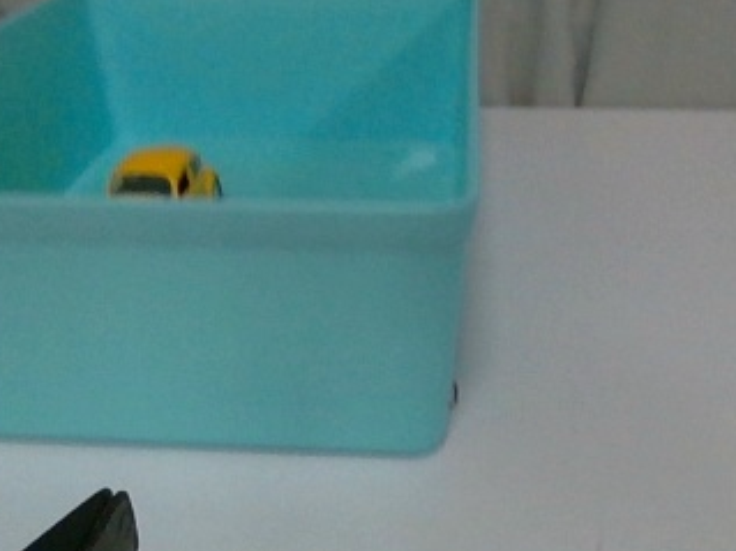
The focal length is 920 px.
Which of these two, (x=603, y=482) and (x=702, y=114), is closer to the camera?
(x=603, y=482)

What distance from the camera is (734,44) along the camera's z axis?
62.1 cm

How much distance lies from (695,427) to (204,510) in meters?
0.198

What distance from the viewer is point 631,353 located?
0.417m

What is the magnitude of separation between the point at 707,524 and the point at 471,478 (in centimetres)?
8.6

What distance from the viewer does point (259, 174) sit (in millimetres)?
575

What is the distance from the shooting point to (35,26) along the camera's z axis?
1.718ft

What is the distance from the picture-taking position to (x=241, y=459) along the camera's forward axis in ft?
1.160

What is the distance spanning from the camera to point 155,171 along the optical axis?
0.501 meters

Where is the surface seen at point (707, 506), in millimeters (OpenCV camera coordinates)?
(124, 84, 329)

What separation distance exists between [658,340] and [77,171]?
36.2cm

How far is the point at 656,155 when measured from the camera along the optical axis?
61.0 cm

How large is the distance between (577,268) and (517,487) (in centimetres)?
18.3

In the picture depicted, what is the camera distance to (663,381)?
397 millimetres

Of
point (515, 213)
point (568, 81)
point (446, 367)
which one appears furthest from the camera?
point (568, 81)

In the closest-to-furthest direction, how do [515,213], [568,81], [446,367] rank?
[446,367], [515,213], [568,81]

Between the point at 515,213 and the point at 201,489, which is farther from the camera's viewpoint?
the point at 515,213

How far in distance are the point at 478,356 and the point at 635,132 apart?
0.303m

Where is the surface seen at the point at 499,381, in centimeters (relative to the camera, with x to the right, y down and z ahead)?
(5.7, 4.6, 39.5)

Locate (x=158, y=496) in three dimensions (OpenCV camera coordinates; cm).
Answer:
(-7.7, 8.1, 33.8)

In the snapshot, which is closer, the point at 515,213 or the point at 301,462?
the point at 301,462

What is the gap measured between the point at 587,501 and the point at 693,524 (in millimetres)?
38

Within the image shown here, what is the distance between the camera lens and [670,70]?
24.88 inches
